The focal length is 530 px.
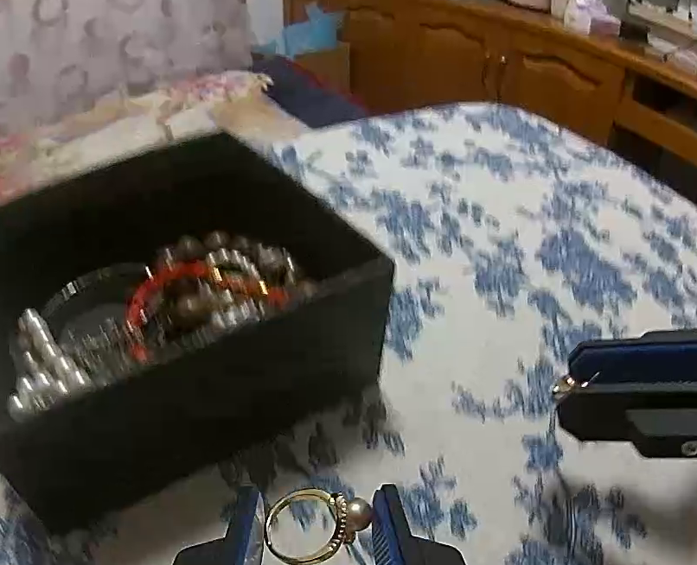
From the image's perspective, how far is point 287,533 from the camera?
0.475 ft

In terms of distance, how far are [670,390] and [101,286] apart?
0.709ft

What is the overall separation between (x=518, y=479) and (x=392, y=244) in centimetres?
13.6

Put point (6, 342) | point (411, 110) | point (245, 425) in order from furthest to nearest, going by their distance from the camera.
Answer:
point (411, 110)
point (6, 342)
point (245, 425)

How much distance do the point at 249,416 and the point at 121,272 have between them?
3.95 inches

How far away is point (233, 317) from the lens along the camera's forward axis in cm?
19.1

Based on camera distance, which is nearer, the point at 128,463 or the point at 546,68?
the point at 128,463

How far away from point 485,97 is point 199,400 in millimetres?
1526

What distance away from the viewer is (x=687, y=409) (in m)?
0.112

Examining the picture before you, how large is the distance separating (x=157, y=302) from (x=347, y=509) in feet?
0.352

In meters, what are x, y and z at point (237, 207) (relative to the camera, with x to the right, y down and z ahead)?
(-0.051, -0.036, 0.243)

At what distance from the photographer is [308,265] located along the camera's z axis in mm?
204

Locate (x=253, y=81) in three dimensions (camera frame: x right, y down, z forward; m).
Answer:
(-0.239, -0.536, 1.320)

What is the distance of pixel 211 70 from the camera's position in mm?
2023

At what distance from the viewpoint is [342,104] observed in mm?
1214

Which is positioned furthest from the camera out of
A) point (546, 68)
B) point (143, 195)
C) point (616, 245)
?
point (546, 68)

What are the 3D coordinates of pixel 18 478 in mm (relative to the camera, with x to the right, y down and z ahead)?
(-86, 48, 113)

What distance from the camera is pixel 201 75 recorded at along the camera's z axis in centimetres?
201.5

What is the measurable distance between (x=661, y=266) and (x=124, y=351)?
28.2 cm

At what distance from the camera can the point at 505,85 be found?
1406mm

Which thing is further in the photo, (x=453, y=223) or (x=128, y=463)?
(x=453, y=223)

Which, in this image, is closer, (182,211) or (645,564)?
(645,564)

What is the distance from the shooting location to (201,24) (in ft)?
6.224
